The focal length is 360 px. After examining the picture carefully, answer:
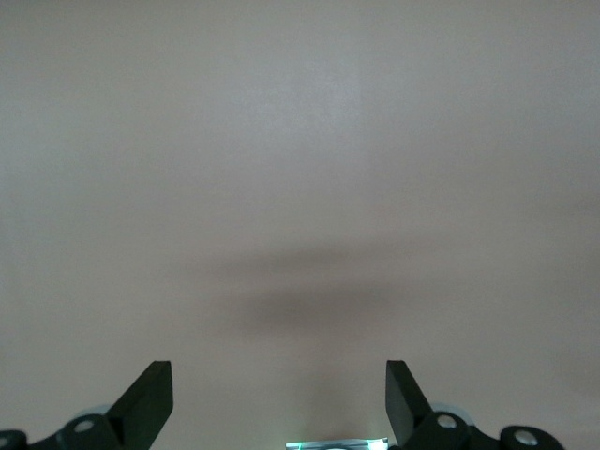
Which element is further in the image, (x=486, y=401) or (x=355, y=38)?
(x=486, y=401)

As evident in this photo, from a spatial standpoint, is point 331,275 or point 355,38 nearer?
point 355,38

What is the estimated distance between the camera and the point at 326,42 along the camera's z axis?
1.835ft

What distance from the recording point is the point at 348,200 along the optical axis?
1.981ft

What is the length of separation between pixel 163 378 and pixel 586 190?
695 mm

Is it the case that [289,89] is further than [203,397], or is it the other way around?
[203,397]

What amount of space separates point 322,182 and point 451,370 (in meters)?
0.413

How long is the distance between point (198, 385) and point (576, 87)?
813mm

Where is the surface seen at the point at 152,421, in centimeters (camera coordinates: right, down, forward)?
(-5.5, 7.1, 13.2)

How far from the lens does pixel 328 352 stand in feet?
2.148

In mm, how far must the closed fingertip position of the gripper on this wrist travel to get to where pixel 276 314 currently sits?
490

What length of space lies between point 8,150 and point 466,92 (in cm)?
75.6

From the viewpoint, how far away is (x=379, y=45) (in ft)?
1.831

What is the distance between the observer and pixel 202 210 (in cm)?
61.4

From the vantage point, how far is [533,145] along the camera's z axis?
0.579 m

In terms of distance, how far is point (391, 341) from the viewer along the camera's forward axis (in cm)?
64.8

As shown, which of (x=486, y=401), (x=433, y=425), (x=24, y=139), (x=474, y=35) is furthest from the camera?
(x=486, y=401)

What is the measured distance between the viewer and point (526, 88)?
563mm

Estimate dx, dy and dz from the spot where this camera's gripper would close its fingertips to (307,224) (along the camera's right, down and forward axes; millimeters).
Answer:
(19, -70, 449)

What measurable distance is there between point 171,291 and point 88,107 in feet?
1.097

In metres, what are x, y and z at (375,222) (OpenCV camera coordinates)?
(0.122, -0.011, 0.610)

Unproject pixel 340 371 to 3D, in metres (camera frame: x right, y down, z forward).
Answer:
(0.069, 0.260, 0.661)

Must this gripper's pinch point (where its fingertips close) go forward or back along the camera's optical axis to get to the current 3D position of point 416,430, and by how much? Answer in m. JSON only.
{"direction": "back", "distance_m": 0.060}

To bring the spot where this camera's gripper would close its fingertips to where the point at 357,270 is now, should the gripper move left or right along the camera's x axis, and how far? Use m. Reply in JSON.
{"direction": "right", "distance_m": 0.104}

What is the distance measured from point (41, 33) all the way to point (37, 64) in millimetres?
47

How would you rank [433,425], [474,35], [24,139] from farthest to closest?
[24,139] → [474,35] → [433,425]

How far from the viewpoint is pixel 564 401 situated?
659 millimetres
